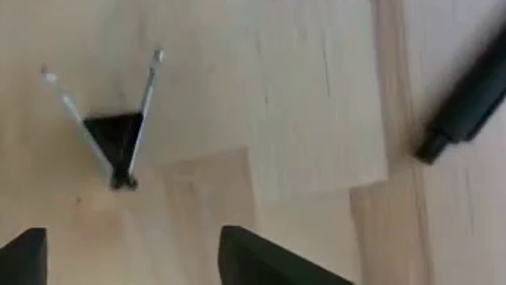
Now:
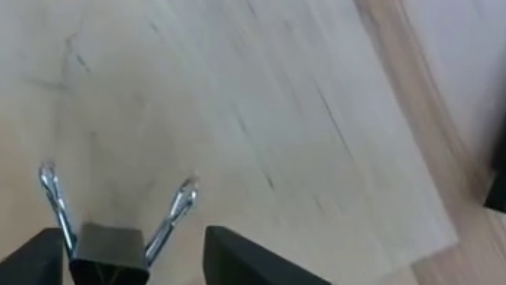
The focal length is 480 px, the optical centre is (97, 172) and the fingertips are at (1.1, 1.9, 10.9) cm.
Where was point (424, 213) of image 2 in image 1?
[370, 152]
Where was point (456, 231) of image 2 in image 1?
[388, 172]
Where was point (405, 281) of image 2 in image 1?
[341, 199]
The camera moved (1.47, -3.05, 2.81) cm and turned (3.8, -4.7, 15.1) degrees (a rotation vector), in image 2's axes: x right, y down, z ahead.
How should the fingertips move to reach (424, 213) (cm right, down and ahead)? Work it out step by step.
In image 1: (370, 152)
Lens distortion: small
Without the rotation = (370, 152) rotated by (-3.8, 4.7, -15.1) degrees = (411, 104)
Disparity in y = 104 − 213 = -109 px
Pixels from centre = 104 − 172 = -68 px
Depth = (focal length × move down − pixels from centre × move ahead) / disparity = (480 × (-3.05) − (-68) × 2.81) / (-109) = (-1464 − (-191.08)) / (-109) = -1272.92 / (-109) = 11.7 cm
Right of the camera = (x − centre x) × depth / focal length = (424 − 97) × 11.7 / 480 = 8.0 cm
Down from the camera = (y − centre y) × depth / focal length = (213 − 172) × 11.7 / 480 = 1.0 cm
From the fingertips = (right, down, depth) − fingertips = (8.0, 1.0, 11.7) − (1.1, 1.9, 10.9) = (6.9, -0.9, 0.8) cm
Is that point where the fingertips would close? no
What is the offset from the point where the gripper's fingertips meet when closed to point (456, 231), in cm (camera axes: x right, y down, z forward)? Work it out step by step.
In image 1: (388, 172)
Lens distortion: small
Without the rotation = (388, 172) rotated by (-3.8, 4.7, -15.1) degrees = (437, 119)
Disparity in y = 119 − 231 = -112 px
Pixels from centre = 119 − 172 = -53 px
Depth = (focal length × move down − pixels from centre × move ahead) / disparity = (480 × (-3.05) − (-53) × 2.81) / (-112) = (-1464 − (-148.93)) / (-112) = -1315.07 / (-112) = 11.7 cm
Right of the camera ≈ 8.9 cm
Down from the camera ≈ 1.4 cm
From the fingertips = (right, down, depth) − fingertips = (8.9, 1.4, 11.7) − (1.1, 1.9, 10.9) = (7.8, -0.5, 0.8) cm
Is that point where the fingertips would close? no
